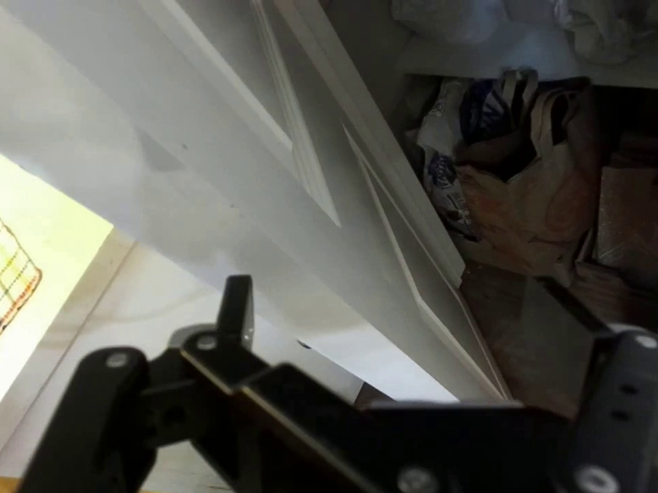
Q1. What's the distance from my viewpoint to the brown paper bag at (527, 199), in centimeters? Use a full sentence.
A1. The depth of the brown paper bag at (527, 199) is 97.9 centimeters.

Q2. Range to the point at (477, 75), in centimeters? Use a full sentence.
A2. From the viewpoint of this photo, the point at (477, 75) is 107.4 centimeters away.

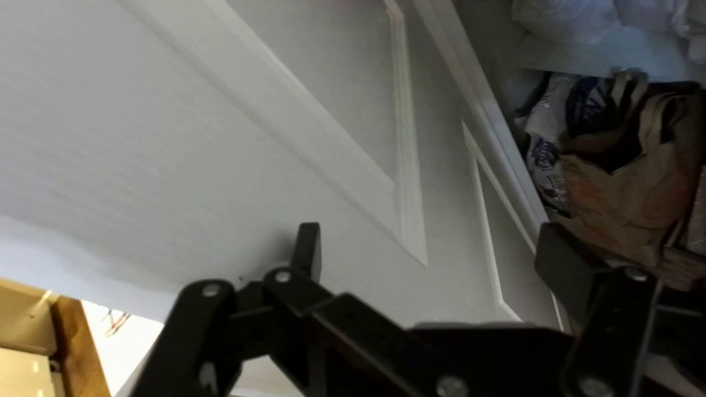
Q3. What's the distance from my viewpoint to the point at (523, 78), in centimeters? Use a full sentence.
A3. The depth of the point at (523, 78) is 110.9 centimeters.

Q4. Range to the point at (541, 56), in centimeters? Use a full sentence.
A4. From the viewpoint of this photo, the point at (541, 56) is 103.6 centimeters away.

